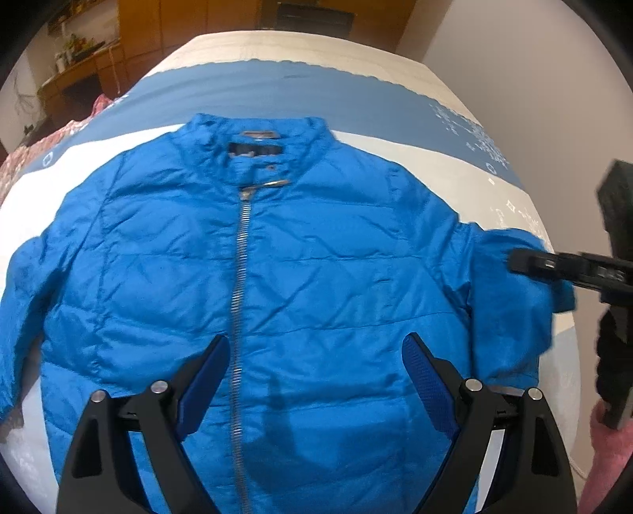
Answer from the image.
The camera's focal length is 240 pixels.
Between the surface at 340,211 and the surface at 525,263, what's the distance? approx 18.2 cm
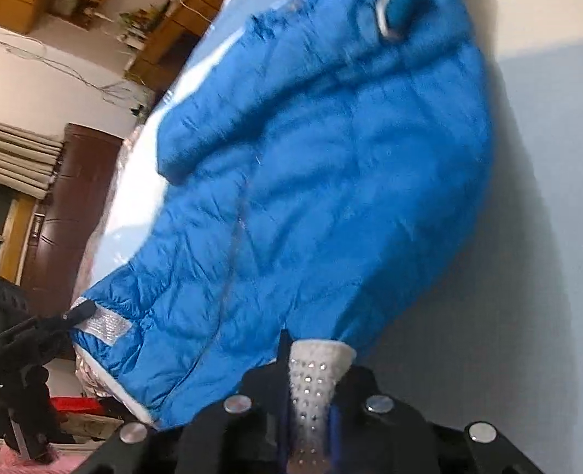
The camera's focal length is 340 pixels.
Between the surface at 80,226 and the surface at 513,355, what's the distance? approx 283.9 cm
